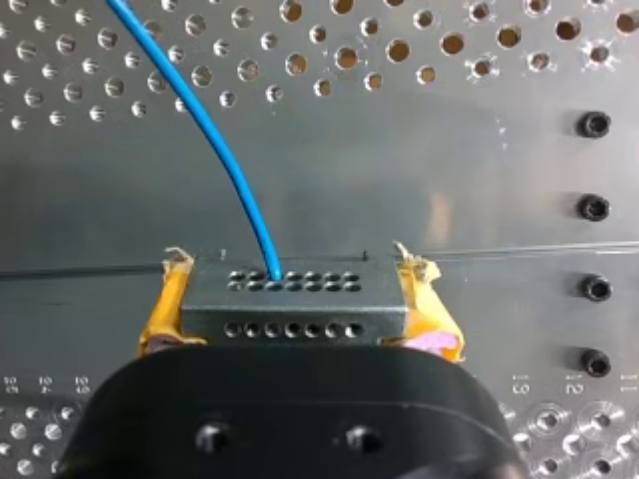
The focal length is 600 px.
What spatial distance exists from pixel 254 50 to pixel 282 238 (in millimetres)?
77

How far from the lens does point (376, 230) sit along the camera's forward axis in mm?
247

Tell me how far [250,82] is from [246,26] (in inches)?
0.86

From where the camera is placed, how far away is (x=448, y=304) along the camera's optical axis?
24.6 centimetres

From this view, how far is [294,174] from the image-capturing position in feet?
0.820

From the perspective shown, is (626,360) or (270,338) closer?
(270,338)

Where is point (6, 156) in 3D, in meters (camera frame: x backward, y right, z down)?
(-0.274, -0.144, -0.038)

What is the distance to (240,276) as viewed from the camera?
0.124 metres

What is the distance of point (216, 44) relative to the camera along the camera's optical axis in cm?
24.8

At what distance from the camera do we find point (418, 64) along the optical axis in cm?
23.5

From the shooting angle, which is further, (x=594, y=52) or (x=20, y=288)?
(x=20, y=288)

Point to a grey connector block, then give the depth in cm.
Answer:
(290,310), 11.3 cm

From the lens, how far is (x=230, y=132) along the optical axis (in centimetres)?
25.3

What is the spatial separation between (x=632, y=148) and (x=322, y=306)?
165mm

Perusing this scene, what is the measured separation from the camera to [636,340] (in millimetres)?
235

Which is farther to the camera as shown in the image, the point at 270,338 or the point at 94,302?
the point at 94,302

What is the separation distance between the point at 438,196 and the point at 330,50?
0.235 ft

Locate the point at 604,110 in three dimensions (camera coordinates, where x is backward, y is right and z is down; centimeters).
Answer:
(-22.5, 10.3, -4.7)

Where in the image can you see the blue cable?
(210, 130)
